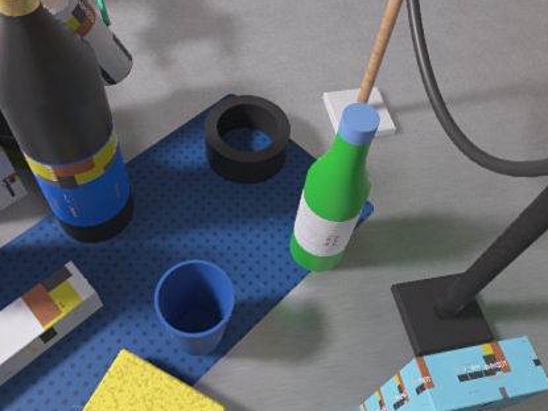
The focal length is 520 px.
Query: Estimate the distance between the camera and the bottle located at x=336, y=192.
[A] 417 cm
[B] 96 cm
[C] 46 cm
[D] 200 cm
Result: C
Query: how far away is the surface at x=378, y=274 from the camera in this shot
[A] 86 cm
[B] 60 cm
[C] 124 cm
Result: B
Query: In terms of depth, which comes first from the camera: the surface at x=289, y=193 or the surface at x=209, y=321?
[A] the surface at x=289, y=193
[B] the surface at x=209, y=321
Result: B
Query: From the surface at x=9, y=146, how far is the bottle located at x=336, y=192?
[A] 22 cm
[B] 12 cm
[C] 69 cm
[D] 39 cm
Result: D
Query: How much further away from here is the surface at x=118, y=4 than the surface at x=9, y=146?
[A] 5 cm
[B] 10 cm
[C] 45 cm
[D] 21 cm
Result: D
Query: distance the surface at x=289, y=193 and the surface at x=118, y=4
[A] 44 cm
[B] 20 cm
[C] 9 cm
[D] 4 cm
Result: A
